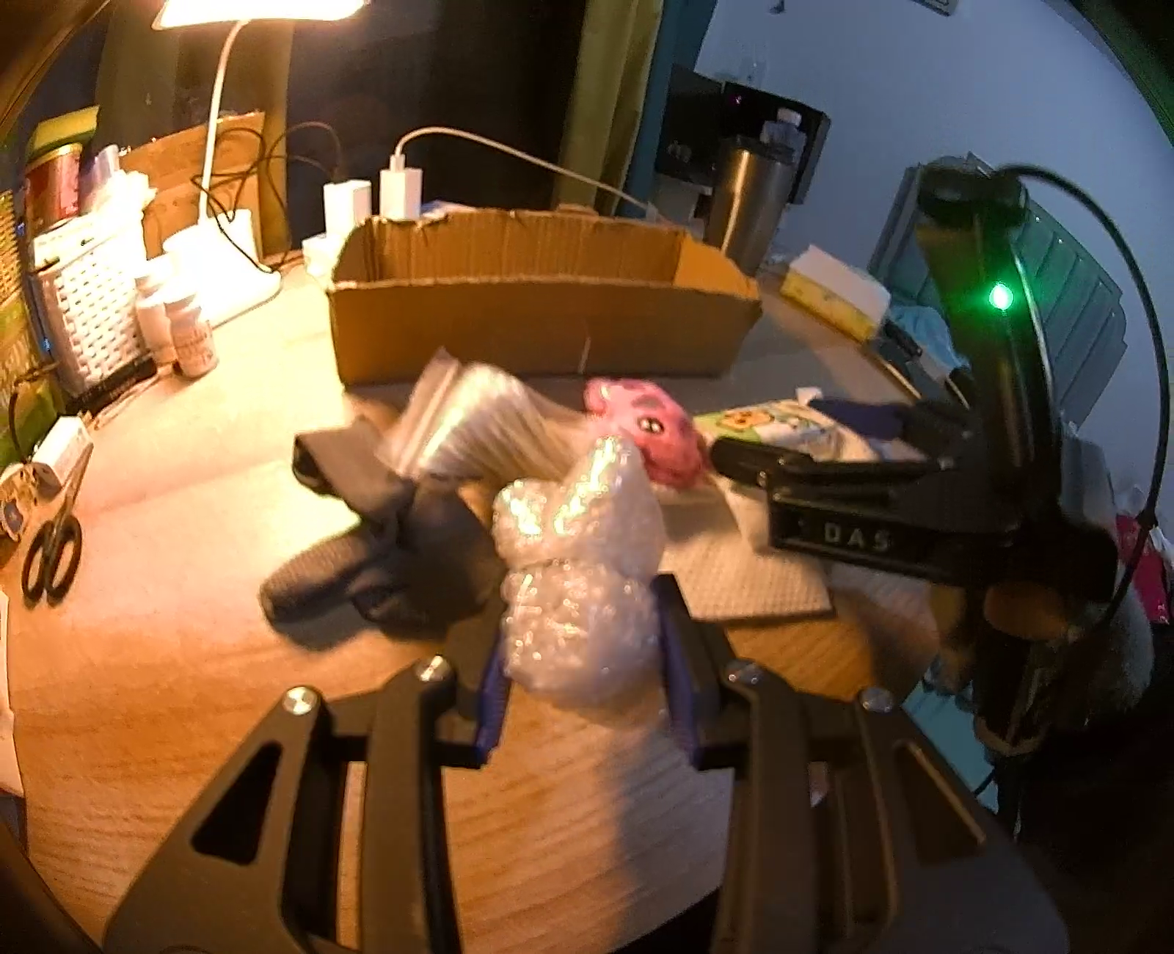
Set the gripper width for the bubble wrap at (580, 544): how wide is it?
3.9 cm

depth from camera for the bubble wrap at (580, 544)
10.4 cm

